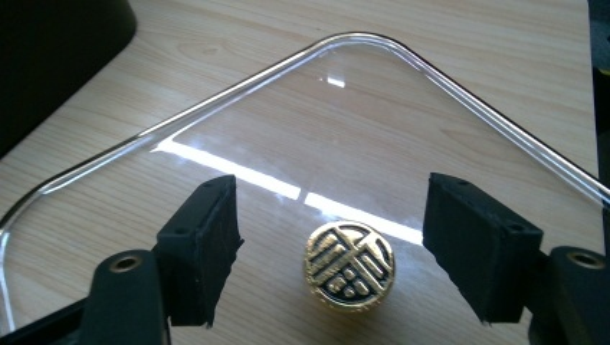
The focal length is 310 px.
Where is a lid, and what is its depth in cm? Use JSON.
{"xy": [346, 122], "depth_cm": 18.0}
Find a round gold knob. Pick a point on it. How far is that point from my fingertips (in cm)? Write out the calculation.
Where the fingertips would meet: at (328, 196), depth ~ 11.2 cm
Round gold knob: at (350, 265), depth ~ 11.7 cm
Ahead = object depth - fingertip depth = 11.7 - 11.2 = 0.5 cm
Right of the fingertips ~ 0.8 cm
Down from the fingertips ~ 2.6 cm
Distance = sqrt(ahead**2 + right**2 + down**2) = sqrt(0.5**2 + 0.8**2 + 2.6**2) = 2.8 cm
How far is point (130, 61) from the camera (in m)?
0.21
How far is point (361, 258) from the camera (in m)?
0.12
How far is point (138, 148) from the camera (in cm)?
17.0
